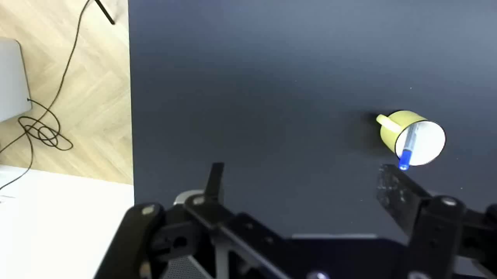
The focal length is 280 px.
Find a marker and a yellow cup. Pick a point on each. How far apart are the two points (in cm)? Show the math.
Marker: pixel (404, 161), depth: about 54.5 cm
Yellow cup: pixel (396, 122), depth: about 57.3 cm
Offset across the image: about 7.6 cm
Depth offset = 57.3 - 54.5 = 2.8 cm
Distance = sqrt(offset across the image^2 + depth offset^2) = sqrt(7.6^2 + 2.8^2) = 8.1 cm
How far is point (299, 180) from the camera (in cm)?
68.1
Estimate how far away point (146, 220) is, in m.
0.101
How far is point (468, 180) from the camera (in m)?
0.672
